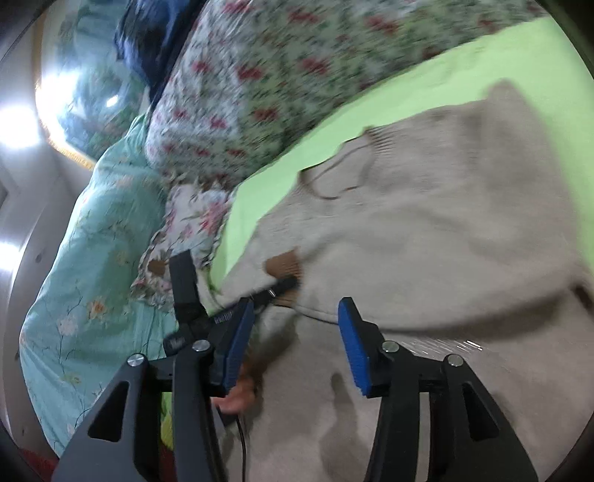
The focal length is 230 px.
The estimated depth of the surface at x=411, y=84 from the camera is 25 centimetres.
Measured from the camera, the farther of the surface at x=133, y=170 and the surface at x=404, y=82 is the surface at x=133, y=170.
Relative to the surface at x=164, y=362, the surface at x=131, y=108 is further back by 60 centimetres.
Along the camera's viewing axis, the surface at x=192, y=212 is 61 centimetres out.
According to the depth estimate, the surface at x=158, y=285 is 59 centimetres from the camera.
